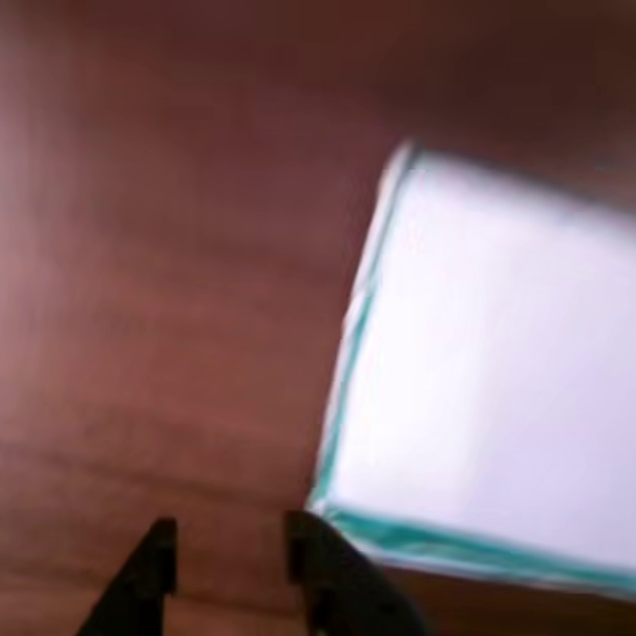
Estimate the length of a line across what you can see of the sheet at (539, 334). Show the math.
Real size: about 17.8 cm
Opposite edges: (488, 579), (568, 196)
Apparent size = sqrt((568 - 488)^2 + (579 - 196)^2) = 391 px
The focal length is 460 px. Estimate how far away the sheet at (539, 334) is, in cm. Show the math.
Distance = focal length * real size / apparent size = 460 * 17.8 / 391 = 20.9 cm
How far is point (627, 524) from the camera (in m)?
0.21
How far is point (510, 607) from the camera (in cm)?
19.9
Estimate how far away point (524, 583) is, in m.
0.20
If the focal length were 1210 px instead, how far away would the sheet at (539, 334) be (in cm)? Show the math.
Distance = focal length * real size / apparent size = 1210 * 17.8 / 391 = 55.1 cm
